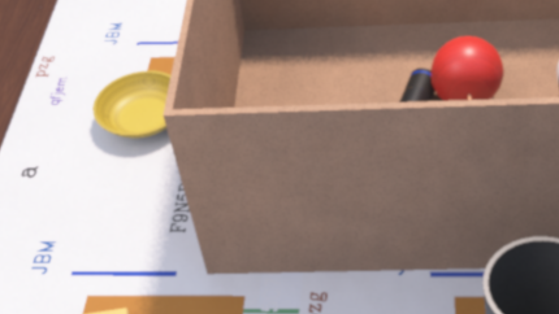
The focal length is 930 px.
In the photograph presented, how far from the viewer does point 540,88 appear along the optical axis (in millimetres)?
822

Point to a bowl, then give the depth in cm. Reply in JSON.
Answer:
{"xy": [133, 104], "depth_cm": 86.1}

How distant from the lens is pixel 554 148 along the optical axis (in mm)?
599

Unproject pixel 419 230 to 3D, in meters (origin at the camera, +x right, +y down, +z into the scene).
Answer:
(0.101, 0.053, 0.668)

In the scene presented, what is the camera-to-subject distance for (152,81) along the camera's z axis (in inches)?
34.12

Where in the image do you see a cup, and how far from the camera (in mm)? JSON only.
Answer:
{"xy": [541, 302], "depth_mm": 617}

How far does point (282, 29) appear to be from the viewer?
0.917 meters

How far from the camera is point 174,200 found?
0.779 metres

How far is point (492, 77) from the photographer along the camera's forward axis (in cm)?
77.2

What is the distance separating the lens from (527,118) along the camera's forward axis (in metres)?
0.582

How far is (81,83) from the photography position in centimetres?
89.6

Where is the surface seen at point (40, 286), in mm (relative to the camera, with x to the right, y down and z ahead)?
(-186, 101, 731)
